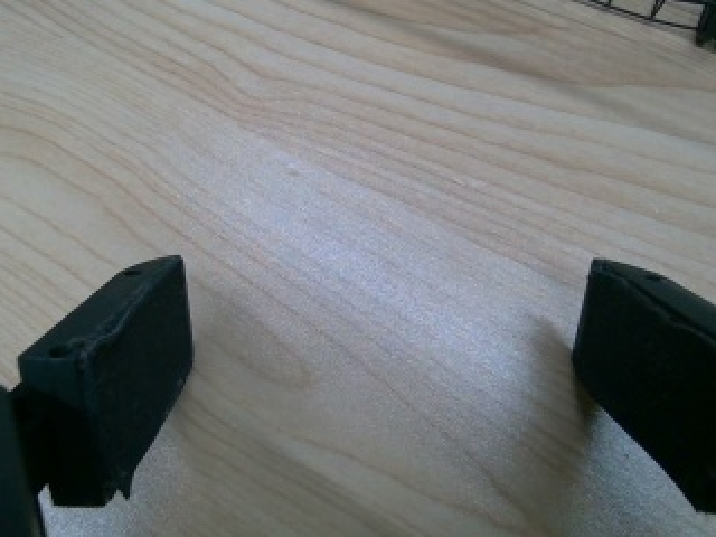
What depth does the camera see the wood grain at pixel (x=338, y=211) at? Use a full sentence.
The depth of the wood grain at pixel (x=338, y=211) is 11.8 centimetres.
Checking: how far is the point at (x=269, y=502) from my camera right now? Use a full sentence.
Looking through the camera, the point at (x=269, y=502) is about 8.9 centimetres away.
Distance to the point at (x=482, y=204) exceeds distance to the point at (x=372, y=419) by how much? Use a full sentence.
The difference in camera distance, the point at (x=482, y=204) minus the point at (x=372, y=419), is 2.4 centimetres.
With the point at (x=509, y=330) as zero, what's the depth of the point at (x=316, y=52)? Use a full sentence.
Relative to the camera, the point at (x=316, y=52) is deeper than the point at (x=509, y=330) by 3.7 centimetres.
